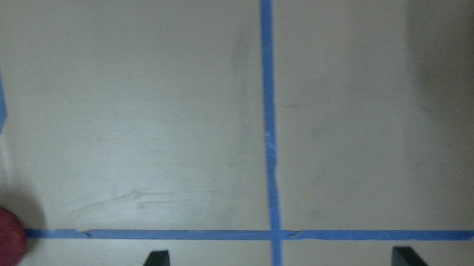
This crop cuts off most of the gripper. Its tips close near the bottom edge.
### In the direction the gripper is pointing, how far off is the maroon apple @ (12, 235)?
Approx. 0.171 m.

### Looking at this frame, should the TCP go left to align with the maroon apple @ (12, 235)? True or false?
true

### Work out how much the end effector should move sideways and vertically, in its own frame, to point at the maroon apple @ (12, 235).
Left 0.236 m, then down 0.065 m.

